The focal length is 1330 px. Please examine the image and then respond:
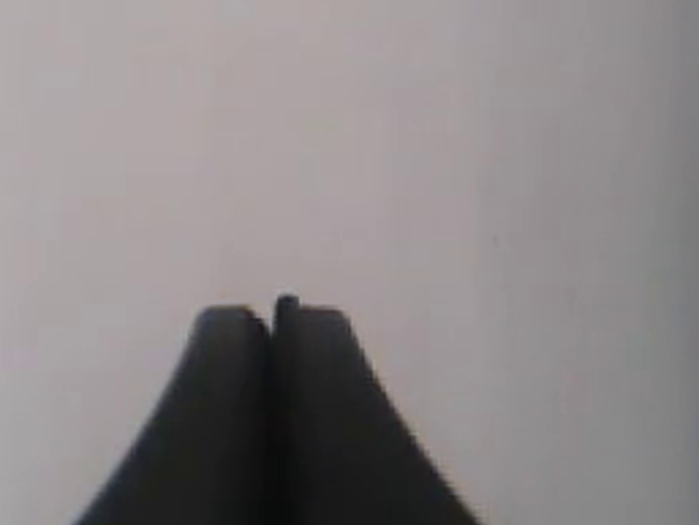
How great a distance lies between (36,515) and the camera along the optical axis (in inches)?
12.09

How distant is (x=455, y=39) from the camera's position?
33.0cm

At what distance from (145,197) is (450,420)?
0.290ft

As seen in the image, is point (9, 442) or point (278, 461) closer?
point (278, 461)

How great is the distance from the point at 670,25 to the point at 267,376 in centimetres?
26.3

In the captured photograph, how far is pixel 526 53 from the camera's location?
0.33m

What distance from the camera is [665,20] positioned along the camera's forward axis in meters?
0.34

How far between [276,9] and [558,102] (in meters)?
0.07

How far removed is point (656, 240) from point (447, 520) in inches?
10.31

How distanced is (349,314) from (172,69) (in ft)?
0.23

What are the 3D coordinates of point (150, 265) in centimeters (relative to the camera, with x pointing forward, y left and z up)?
(31.4, 4.6, -0.1)

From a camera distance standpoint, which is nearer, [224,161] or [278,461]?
[278,461]

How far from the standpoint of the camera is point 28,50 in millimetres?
310

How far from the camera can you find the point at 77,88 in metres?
0.31

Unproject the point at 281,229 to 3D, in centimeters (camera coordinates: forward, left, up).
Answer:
(32.0, 1.6, 0.8)

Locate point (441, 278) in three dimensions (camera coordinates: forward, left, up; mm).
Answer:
(327, -22, -4)

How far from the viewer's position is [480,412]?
32.8cm

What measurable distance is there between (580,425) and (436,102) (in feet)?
0.27

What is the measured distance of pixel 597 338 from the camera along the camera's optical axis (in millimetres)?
334

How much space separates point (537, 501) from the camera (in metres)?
0.33
